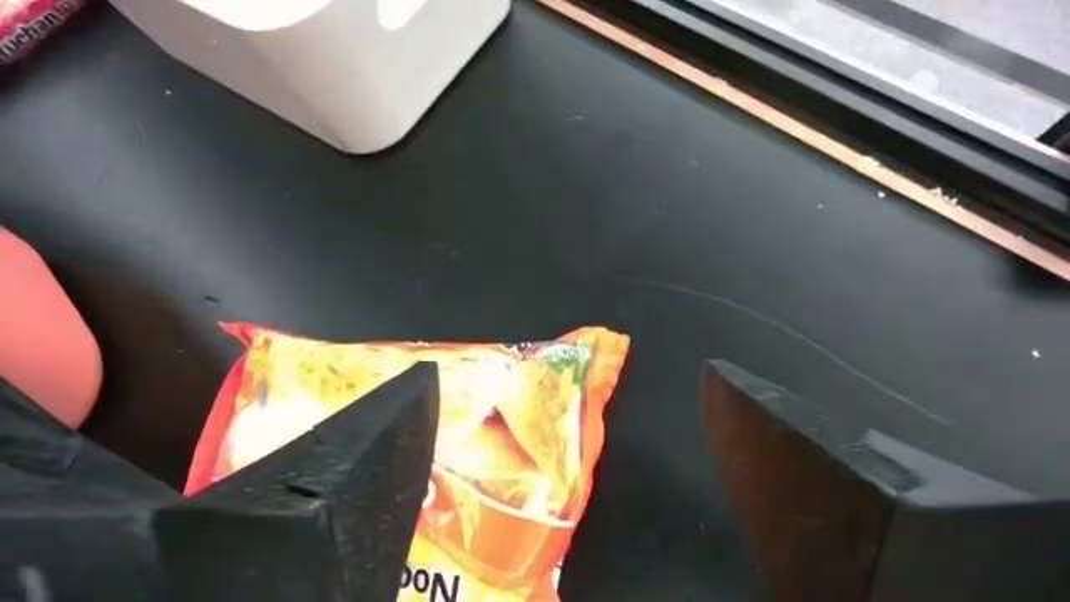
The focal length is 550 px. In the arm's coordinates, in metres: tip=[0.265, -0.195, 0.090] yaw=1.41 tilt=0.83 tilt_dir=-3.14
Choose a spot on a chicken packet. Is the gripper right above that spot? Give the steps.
Chicken packet: at (525, 392)
Where the gripper would land: (603, 456)
Gap right in the image ≈ -0.022 m
Gap up in the image ≈ 0.017 m
Image right, in the arm's axes = (cos(yaw), sin(yaw)) = (cos(1.41), sin(1.41)) = (0.160, 0.987)
Image up, in the arm's axes = (-sin(yaw), cos(yaw)) = (-0.987, 0.160)
Move = gap right × image right + gap up × image up = -0.022 × (0.160, 0.987) + 0.017 × (-0.987, 0.160) = (-0.020, -0.019) m
Target = tip + move = (0.265, -0.195) + (-0.020, -0.019) = (0.245, -0.214) m
Length of the move = √((-0.020)² + (-0.019)²) = 0.028 m
Lined up (within 0.02 m)? 0.028 ≥ 0.02, so no
